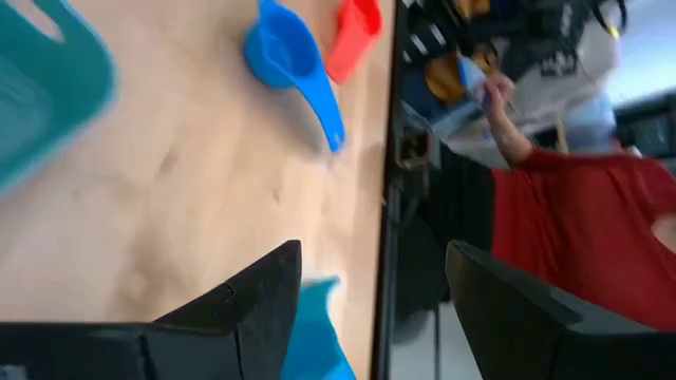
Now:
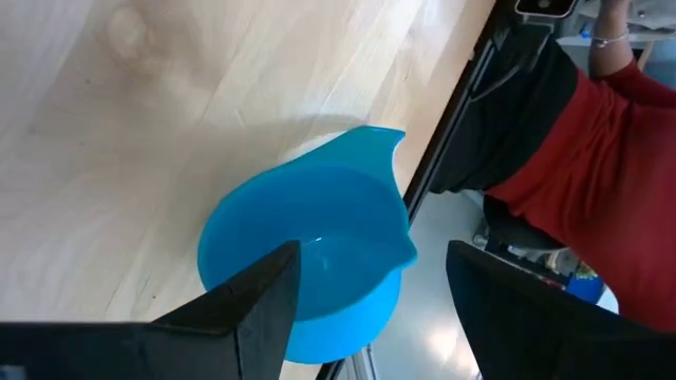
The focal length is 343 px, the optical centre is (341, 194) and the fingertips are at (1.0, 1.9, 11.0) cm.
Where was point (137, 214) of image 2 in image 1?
out of view
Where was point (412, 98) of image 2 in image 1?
[343, 247]
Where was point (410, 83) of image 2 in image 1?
[337, 239]
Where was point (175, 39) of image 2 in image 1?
[165, 277]
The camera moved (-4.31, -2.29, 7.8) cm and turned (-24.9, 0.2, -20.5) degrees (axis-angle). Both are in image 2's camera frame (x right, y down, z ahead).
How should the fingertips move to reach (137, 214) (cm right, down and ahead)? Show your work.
In image 1: out of view, so can't triangulate
Depth by eye ≈ 13.6 cm
Right of the camera = (x - centre x) × depth / focal length = (137 - 341) × 13.6 / 343 = -8.1 cm
Down from the camera = (y - centre y) × depth / focal length = (214 - 194) × 13.6 / 343 = 0.8 cm
Offset = (right, down, depth) - fingertips = (-8.1, 0.8, 13.6) - (1.0, 1.9, 11.0) = (-9.1, -1.1, 2.6) cm
If I closed now, would that point be between the fingertips? no
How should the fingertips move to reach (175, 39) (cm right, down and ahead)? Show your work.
In image 1: (165, 277)
Lens distortion: small
Without the rotation = (165, 277) rotated by (24.9, -0.2, 20.5) degrees = (167, 59)
Parallax in y = 59 - 39 = 20 px
Pixels from centre = 59 - 194 = -135 px
Depth = (focal length × move down - pixels from centre × move ahead) / parallax = (343 × (-2.29) - (-135) × 7.8) / 20 = (-785.47 - (-1053)) / 20 = 267.53 / 20 = 13.4 cm
Right of the camera = (x - centre x) × depth / focal length = (175 - 341) × 13.4 / 343 = -6.5 cm
Down from the camera = (y - centre y) × depth / focal length = (39 - 194) × 13.4 / 343 = -6.1 cm
Offset = (right, down, depth) - fingertips = (-6.5, -6.1, 13.4) - (1.0, 1.9, 11.0) = (-7.5, -8.0, 2.4) cm
If I closed now, would that point be between the fingertips? no
